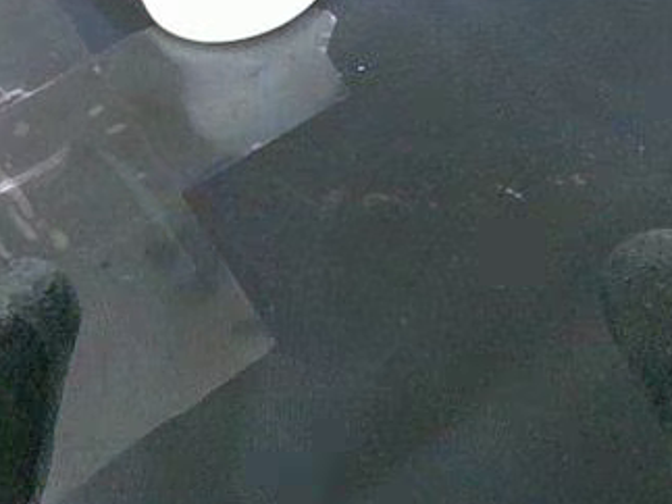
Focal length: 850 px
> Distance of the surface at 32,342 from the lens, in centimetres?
Close to 8.6 centimetres.
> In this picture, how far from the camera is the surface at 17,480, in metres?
Maybe 0.082 metres.
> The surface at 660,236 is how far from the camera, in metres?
About 0.097 metres.
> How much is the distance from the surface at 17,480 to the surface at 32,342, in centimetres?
Close to 1.3 centimetres.
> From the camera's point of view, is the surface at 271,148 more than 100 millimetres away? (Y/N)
Y.
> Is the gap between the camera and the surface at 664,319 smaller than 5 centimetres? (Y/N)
N.
